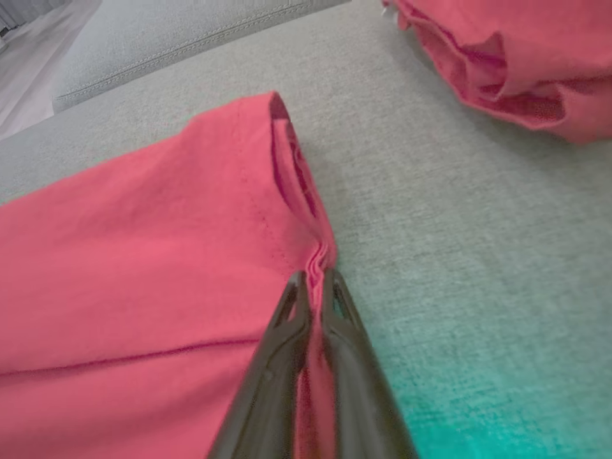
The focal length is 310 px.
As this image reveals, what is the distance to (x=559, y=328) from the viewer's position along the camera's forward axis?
0.082m

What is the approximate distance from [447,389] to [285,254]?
0.067 metres

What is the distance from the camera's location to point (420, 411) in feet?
0.257

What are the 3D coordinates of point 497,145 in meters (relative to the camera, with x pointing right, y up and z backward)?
(0.073, 0.032, -0.121)

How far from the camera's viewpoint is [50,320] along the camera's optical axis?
12.6 cm

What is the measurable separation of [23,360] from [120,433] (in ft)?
0.190

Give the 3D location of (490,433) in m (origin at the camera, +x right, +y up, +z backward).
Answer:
(0.046, -0.051, -0.072)

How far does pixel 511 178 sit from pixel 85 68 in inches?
20.77

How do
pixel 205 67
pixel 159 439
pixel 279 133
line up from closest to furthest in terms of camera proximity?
pixel 159 439, pixel 279 133, pixel 205 67

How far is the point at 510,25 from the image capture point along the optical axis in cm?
11.2

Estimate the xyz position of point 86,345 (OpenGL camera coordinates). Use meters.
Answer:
(-0.084, -0.044, -0.116)

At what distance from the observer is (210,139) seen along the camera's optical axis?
0.139 m

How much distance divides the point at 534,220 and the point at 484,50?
5.8cm

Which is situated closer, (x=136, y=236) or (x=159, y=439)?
(x=159, y=439)

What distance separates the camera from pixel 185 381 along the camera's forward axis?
0.327 ft

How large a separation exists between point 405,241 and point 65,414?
134 millimetres

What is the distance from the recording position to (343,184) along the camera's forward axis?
0.127 meters

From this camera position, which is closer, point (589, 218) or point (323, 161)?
point (589, 218)

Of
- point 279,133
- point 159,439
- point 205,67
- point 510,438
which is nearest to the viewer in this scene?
point 510,438

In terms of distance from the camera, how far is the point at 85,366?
0.115m

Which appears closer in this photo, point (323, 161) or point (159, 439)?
point (159, 439)

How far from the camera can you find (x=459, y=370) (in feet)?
0.268
